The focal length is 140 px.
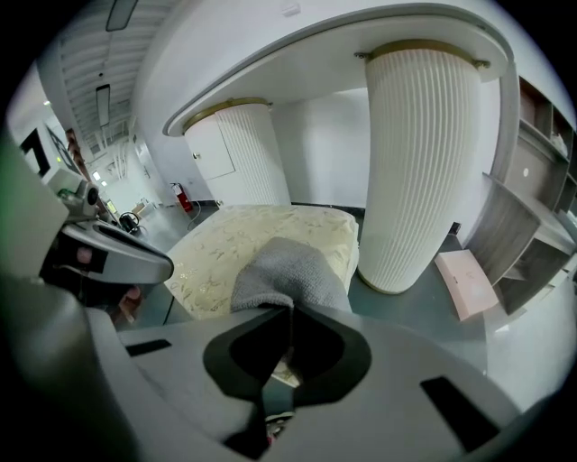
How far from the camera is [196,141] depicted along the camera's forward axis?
1.311 feet

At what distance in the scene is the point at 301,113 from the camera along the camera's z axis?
0.601m

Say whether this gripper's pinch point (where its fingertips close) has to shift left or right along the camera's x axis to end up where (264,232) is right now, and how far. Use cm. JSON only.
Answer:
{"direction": "left", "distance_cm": 3.3}

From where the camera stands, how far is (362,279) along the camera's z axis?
504 millimetres

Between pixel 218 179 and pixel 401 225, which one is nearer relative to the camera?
pixel 401 225

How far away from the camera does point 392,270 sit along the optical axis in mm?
371

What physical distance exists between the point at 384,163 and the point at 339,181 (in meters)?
0.532

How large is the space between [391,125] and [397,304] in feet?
1.832

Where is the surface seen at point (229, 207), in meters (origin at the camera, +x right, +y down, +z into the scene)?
(-0.155, -0.064, 0.322)

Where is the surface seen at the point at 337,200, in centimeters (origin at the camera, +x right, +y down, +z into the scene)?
(30.7, -21.5, 85.6)

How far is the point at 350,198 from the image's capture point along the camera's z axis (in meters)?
0.804

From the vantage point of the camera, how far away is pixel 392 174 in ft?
0.851

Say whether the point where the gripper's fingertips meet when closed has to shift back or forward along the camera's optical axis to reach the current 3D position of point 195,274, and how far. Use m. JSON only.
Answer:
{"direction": "forward", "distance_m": 0.056}

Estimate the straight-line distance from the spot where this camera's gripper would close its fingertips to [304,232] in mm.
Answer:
100

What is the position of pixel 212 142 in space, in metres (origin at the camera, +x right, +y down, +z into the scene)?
(-0.288, -0.334, 0.401)

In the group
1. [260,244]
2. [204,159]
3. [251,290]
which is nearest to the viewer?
[251,290]

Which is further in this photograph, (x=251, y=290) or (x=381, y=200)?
(x=381, y=200)

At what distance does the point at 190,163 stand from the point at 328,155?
1605 mm

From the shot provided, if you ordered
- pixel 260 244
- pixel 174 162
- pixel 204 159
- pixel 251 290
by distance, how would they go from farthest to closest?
pixel 174 162 > pixel 204 159 > pixel 260 244 > pixel 251 290

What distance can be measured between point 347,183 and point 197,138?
0.783 m

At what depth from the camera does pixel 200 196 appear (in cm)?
163.9

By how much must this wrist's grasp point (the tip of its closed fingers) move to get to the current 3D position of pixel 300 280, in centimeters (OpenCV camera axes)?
(1.6, -1.1, 1.2)

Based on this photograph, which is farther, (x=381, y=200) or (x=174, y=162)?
(x=174, y=162)

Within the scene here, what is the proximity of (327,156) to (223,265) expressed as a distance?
784mm

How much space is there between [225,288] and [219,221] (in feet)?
0.588

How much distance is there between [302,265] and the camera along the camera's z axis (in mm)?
125

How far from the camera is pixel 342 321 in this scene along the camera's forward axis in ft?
0.235
